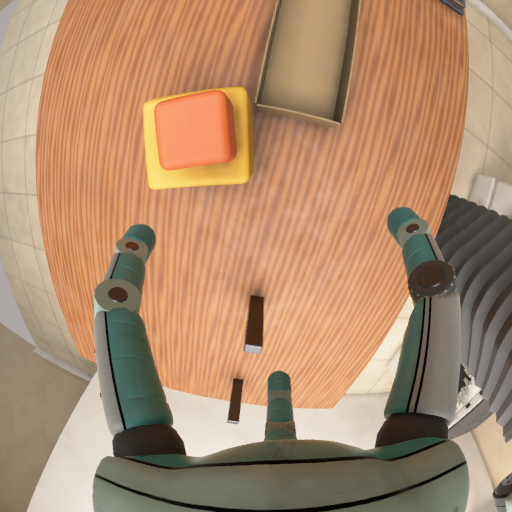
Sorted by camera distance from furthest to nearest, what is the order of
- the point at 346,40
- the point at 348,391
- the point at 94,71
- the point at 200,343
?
1. the point at 348,391
2. the point at 200,343
3. the point at 94,71
4. the point at 346,40

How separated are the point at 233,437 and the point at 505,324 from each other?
174.9 centimetres

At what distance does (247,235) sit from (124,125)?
0.261 m

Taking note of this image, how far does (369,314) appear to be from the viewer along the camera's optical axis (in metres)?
0.399

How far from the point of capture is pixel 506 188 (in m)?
0.690

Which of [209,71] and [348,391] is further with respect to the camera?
[348,391]

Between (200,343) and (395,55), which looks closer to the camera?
(395,55)

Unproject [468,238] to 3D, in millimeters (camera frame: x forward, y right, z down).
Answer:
(401, 524, -43)

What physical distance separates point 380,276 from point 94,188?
51.7 centimetres

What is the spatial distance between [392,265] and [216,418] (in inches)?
68.38

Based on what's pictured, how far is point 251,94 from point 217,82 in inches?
2.00

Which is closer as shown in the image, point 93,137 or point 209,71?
point 209,71

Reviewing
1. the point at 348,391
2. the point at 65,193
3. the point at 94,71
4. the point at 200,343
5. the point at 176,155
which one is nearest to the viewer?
the point at 176,155

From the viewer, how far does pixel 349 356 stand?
0.451 m

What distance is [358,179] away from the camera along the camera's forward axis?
0.299 meters

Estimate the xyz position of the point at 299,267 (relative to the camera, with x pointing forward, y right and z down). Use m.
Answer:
(0.362, 0.069, 0.018)

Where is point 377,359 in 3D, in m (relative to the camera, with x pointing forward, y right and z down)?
(1.587, 0.994, 0.847)

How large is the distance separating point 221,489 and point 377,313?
1.501 ft

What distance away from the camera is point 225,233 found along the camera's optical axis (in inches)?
13.54

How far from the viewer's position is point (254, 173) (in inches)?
11.99

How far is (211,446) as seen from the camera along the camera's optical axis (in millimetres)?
1233

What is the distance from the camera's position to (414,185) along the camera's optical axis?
29.4 cm

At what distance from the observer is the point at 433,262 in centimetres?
6.4
